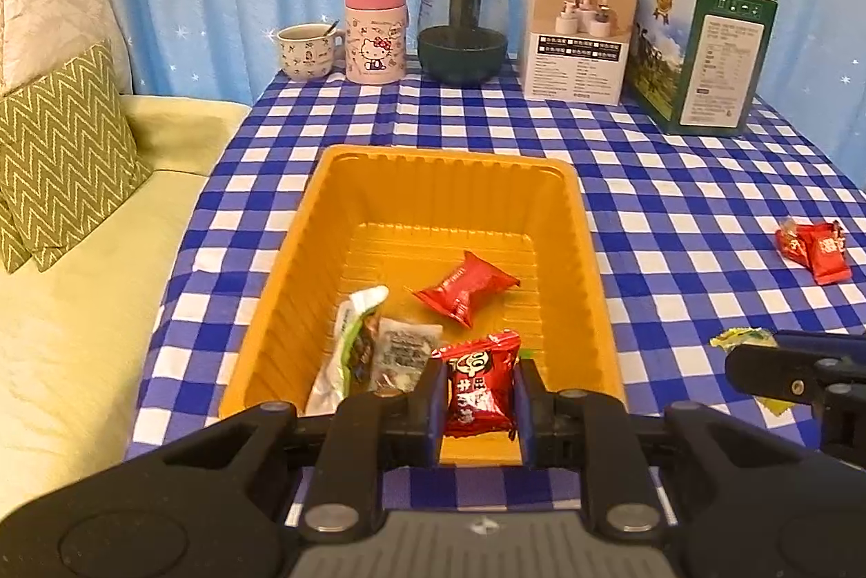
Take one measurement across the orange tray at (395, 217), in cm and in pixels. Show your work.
Physical span: about 21.9 cm
Edges: (267, 282), (596, 266)
Span in pixels = sqrt((596 - 267)^2 + (282 - 266)^2) = 329 px
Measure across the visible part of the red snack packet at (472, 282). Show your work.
Physical span: about 5.3 cm
Edges: (440, 312), (492, 265)
Span in pixels = sqrt((492 - 440)^2 + (312 - 265)^2) = 70 px
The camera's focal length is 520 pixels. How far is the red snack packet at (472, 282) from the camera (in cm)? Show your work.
Depth = focal length * physical span / span in pixels = 520 * 5.3 / 70 = 39.4 cm
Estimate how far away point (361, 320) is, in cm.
34.4
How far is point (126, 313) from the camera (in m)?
0.756
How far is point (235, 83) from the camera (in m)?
1.118
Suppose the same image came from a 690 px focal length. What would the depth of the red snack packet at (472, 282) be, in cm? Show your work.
Depth = focal length * physical span / span in pixels = 690 * 5.3 / 70 = 52.2 cm
